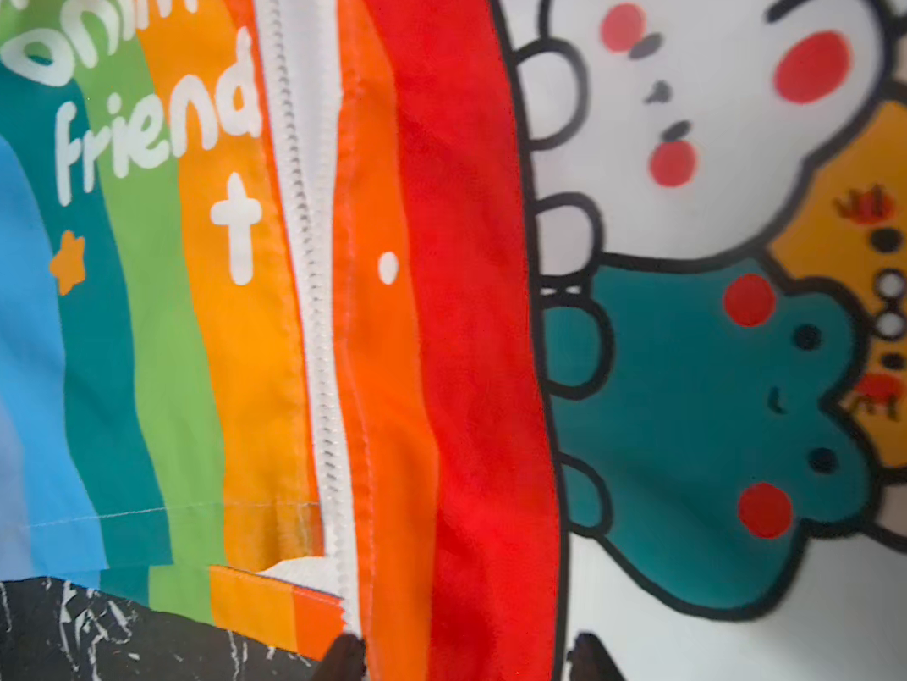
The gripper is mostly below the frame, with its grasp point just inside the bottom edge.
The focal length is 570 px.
Give me the range from the camera to the white zip. Answer in centimeters. Its depth is about 16.4 cm.
sideways and vertical correction to aim the gripper at the white zip, in centimeters? Needs 4.8 cm left and 4.1 cm up to point at the white zip.
